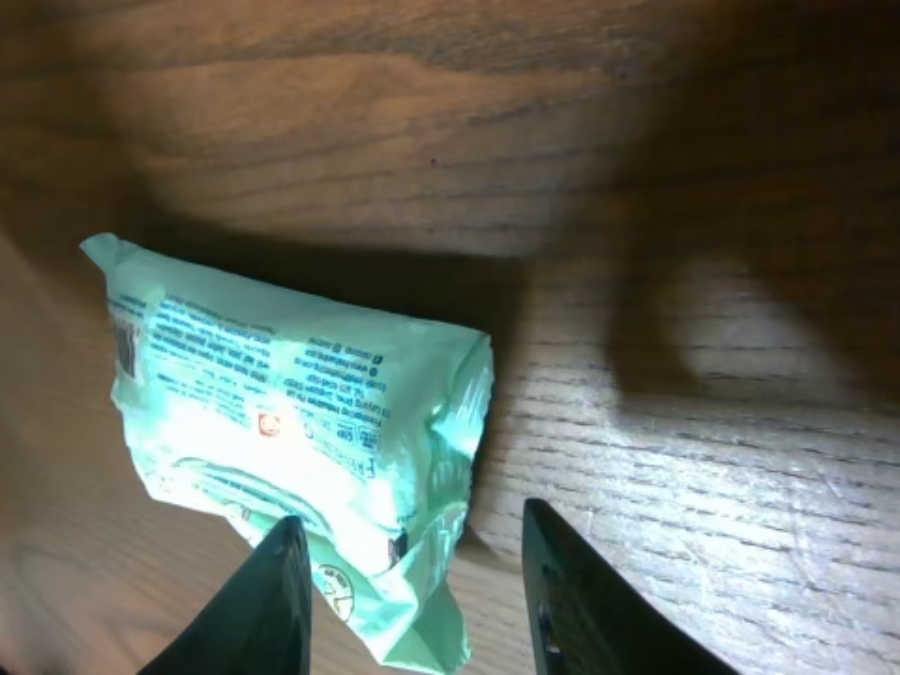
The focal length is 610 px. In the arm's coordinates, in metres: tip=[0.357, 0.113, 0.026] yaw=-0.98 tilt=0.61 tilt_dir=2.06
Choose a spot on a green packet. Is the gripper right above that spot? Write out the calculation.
Green packet: at (302, 400)
Going straight down, the gripper lands at: (483, 470)
Gap right in the picture: about -0.031 m
Gap up in the picture: about 0.013 m
Picture right, in the arm's axes = (cos(yaw), sin(yaw)) = (cos(-0.98), sin(-0.98)) = (0.557, -0.830)
Picture up, in the arm's axes = (-sin(yaw), cos(yaw)) = (0.830, 0.557)
Move = gap right * picture right + gap up * picture up = -0.031 * (0.557, -0.830) + 0.013 * (0.830, 0.557) = (-0.006, 0.033) m
Goal = tip + move = (0.357, 0.113) + (-0.006, 0.033) = (0.351, 0.146) m
Distance to move = sqrt((-0.006)^2 + 0.033^2) = 0.034 m
Lined up (within 0.02 m)? 0.034 >= 0.02, so no
